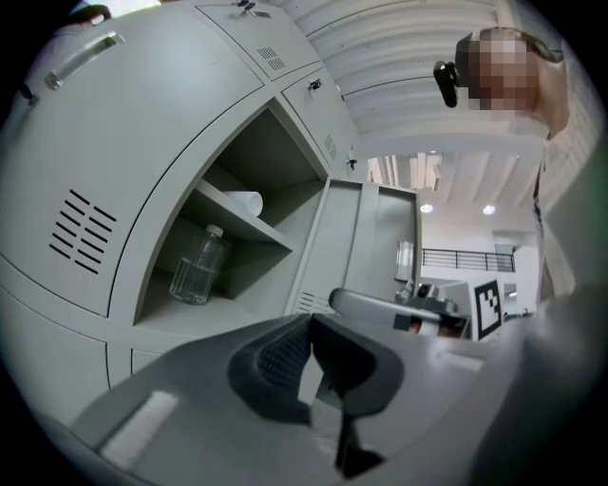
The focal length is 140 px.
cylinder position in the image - x=245, y=202
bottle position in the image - x=198, y=269
